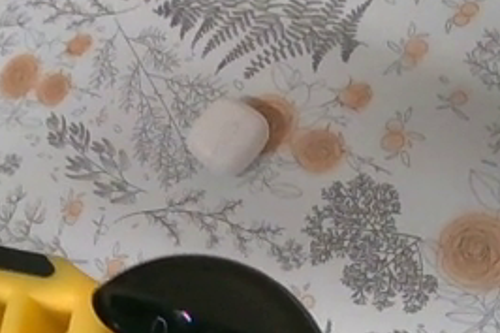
How far should the jaws open to grab the small white block at column 226, row 138? (in inches) No need to be exact. 2 inches
Tell me how far into the scene the small white block at column 226, row 138 sits, measured from the camera. (in inches) No need to be exact. 17 inches
If I'm looking through this camera, how far away is the lid at column 211, row 315? (in inches) No need to be exact. 4 inches
